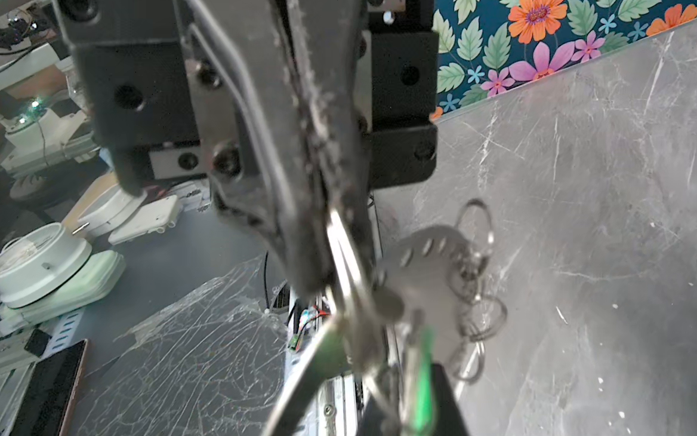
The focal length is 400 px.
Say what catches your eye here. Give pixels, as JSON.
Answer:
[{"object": "keyring", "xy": [299, 398]}]

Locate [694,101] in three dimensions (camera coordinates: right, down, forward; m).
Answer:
(0.462, -0.142, 0.461)

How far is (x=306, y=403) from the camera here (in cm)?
8.9

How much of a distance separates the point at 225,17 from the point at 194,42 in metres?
0.017

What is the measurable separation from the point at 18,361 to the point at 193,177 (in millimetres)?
682

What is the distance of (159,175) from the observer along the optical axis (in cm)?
12.9

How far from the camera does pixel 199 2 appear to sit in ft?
0.264

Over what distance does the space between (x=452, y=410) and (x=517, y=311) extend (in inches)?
14.61

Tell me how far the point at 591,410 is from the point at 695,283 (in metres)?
0.153

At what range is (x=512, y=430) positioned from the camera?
14.10 inches

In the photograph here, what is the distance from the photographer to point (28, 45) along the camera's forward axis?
66.7 centimetres

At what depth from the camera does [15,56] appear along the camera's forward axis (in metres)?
0.670

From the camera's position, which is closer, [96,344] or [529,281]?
[529,281]

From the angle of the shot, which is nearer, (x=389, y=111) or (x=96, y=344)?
(x=389, y=111)

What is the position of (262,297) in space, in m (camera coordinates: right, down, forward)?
(-0.104, 0.091, 0.559)

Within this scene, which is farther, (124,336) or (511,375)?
(124,336)

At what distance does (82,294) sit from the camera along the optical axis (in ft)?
2.187

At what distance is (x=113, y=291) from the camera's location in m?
0.687
